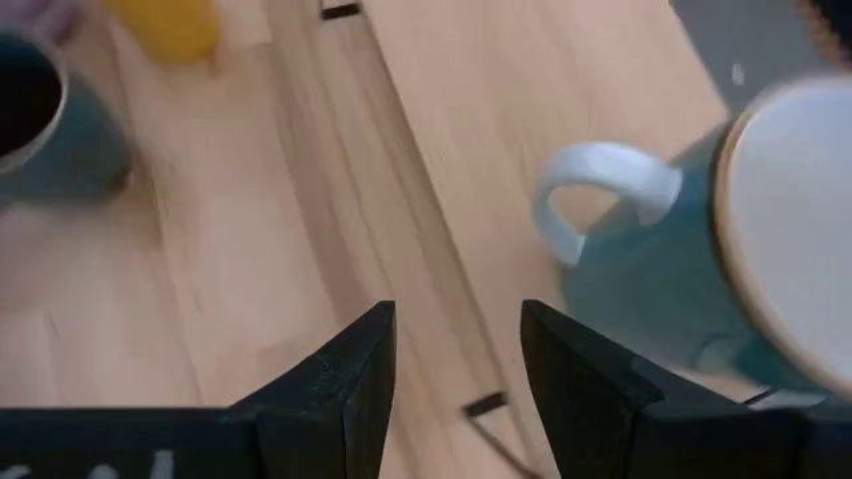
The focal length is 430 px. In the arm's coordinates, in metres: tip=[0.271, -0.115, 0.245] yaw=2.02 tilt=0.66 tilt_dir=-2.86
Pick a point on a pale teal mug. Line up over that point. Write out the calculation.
Pale teal mug: at (708, 274)
Going straight down, the gripper lands at: (394, 353)
Error right in the picture ≈ 0.071 m
Error up in the picture ≈ 0.012 m
Picture right, in the arm's axes = (cos(yaw), sin(yaw)) = (cos(2.02), sin(2.02)) = (-0.434, 0.901)
Picture up, in the arm's axes = (-sin(yaw), cos(yaw)) = (-0.901, -0.434)
Move = error right × picture right + error up × picture up = 0.071 × (-0.434, 0.901) + 0.012 × (-0.901, -0.434) = (-0.042, 0.059) m
Goal = tip + move = (0.271, -0.115) + (-0.042, 0.059) = (0.229, -0.056) m
Distance to move = √((-0.042)² + 0.059²) = 0.072 m
Lined up already (within 0.02 m)? 0.072 ≥ 0.02, so no
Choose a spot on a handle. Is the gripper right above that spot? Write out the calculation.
Handle: at (607, 165)
Going straight down, the gripper lands at: (394, 353)
Error right in the picture ≈ 0.049 m
Error up in the picture ≈ 0.048 m
Picture right, in the arm's axes = (cos(yaw), sin(yaw)) = (cos(2.02), sin(2.02)) = (-0.434, 0.901)
Picture up, in the arm's axes = (-sin(yaw), cos(yaw)) = (-0.901, -0.434)
Move = error right × picture right + error up × picture up = 0.049 × (-0.434, 0.901) + 0.048 × (-0.901, -0.434) = (-0.065, 0.023) m
Goal = tip + move = (0.271, -0.115) + (-0.065, 0.023) = (0.206, -0.092) m
Distance to move = √((-0.065)² + 0.023²) = 0.069 m
Lined up (within 0.02 m)? 0.069 ≥ 0.02, so no
